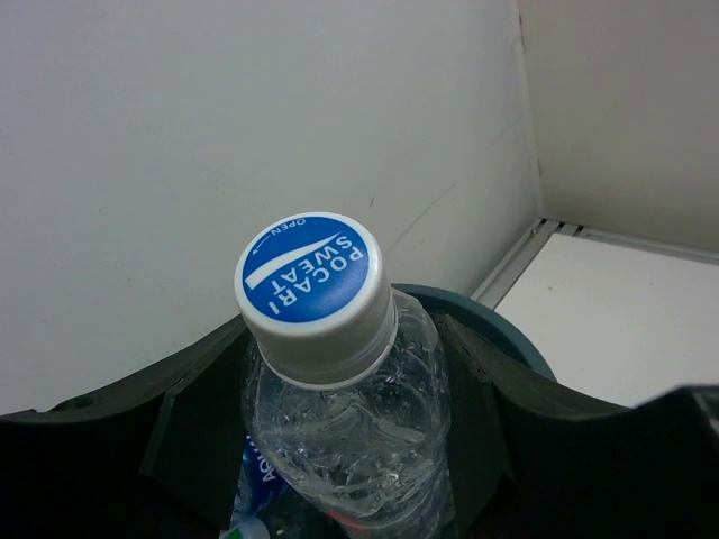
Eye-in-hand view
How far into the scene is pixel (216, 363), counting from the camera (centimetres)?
roughly 10.6 centimetres
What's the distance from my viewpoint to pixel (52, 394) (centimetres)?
roughly 31.1 centimetres
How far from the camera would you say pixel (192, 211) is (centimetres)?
roughly 35.0 centimetres
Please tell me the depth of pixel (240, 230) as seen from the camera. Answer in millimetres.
roughly 383 millimetres
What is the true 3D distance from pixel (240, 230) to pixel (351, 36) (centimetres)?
roughly 21.0 centimetres
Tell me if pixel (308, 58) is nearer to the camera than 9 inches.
no
